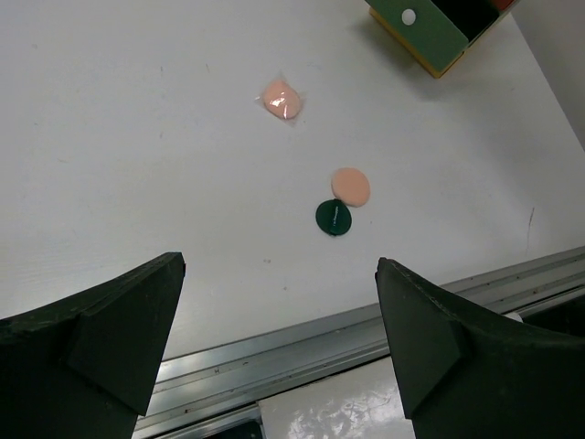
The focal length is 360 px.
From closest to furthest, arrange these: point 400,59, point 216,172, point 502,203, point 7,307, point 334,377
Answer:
point 7,307 → point 334,377 → point 216,172 → point 502,203 → point 400,59

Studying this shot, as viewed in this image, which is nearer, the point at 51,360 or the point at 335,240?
the point at 51,360

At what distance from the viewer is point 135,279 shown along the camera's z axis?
10.8cm

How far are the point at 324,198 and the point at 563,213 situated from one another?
1.541 ft

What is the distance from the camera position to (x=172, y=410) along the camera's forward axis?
1.234 feet

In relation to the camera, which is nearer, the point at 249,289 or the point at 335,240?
the point at 249,289

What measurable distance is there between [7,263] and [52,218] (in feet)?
0.200

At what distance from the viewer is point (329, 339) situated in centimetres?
44.7

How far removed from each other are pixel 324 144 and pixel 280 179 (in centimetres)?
9.6

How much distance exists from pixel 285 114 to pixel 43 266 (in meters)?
0.359

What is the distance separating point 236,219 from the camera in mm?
453

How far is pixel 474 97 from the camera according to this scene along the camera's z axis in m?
0.678

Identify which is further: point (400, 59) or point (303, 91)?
point (400, 59)

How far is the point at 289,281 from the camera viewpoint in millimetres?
448

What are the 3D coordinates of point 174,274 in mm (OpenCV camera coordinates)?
(-46, 20, 139)

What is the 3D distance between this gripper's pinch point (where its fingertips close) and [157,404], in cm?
31.2

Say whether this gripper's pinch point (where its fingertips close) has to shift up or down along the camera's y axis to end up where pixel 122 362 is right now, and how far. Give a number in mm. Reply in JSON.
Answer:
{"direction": "down", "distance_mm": 22}

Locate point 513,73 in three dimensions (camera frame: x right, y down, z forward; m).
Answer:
(0.462, -0.312, 0.742)

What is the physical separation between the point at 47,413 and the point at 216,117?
465 millimetres

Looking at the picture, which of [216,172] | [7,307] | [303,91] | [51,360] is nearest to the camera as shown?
[51,360]

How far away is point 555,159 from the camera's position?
2.257ft

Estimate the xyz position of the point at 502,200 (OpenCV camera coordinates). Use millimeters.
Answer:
(357, -38, 607)

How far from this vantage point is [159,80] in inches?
19.12

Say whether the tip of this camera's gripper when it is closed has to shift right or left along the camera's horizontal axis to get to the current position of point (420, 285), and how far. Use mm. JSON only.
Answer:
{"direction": "right", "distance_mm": 45}

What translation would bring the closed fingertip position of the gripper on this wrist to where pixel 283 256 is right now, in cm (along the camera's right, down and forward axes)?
(-0.5, 2.6, 30.7)

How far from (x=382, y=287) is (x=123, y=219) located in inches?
14.08

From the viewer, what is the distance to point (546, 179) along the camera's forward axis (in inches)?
26.01
